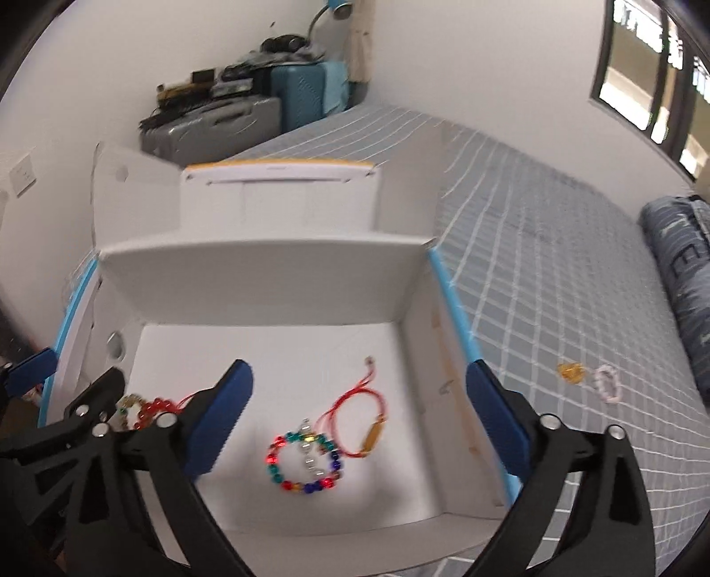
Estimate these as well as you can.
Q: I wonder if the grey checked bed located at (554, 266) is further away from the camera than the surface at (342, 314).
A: Yes.
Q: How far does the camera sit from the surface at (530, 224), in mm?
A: 589 mm.
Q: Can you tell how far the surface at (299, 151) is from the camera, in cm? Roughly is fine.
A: 68 cm.
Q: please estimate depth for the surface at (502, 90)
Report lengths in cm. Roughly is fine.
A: 78 cm.
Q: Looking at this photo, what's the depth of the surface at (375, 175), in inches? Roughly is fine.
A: 17 in.
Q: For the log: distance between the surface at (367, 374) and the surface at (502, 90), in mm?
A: 1169 mm.
